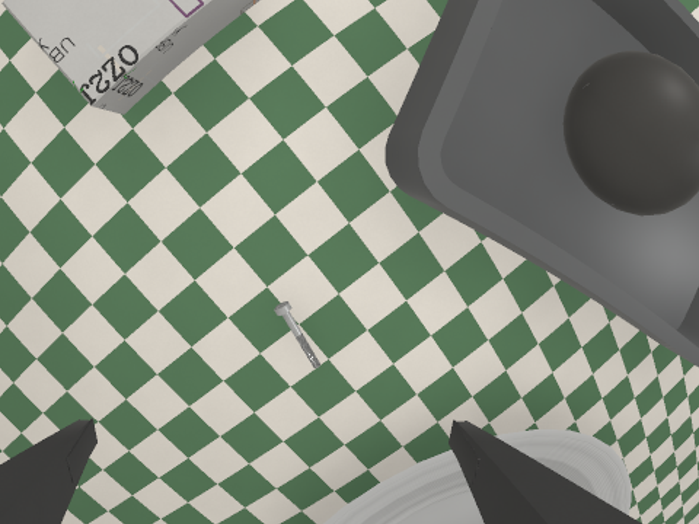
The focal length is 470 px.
est. distance the tray at (523, 149) to the ball at (640, 133): 0.051 meters
the ball at (640, 133) depth estimate: 0.117 meters
camera depth of the point at (644, 309): 0.151 meters
the point at (239, 86) ↔ the bolt at (296, 331) distance: 0.086 meters
range to the tray at (523, 149): 0.163 meters
the bolt at (296, 331) camera distance: 0.162 meters
